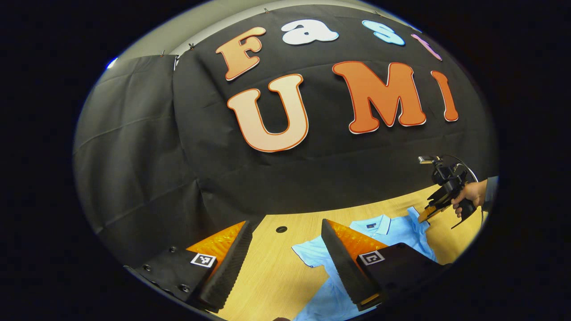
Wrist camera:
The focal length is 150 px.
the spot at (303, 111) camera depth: 0.480 metres.
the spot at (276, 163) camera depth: 0.608 metres.
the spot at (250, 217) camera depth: 0.742 metres.
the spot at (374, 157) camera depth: 0.490 metres.
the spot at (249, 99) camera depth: 0.517 metres.
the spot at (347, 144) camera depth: 0.493 metres.
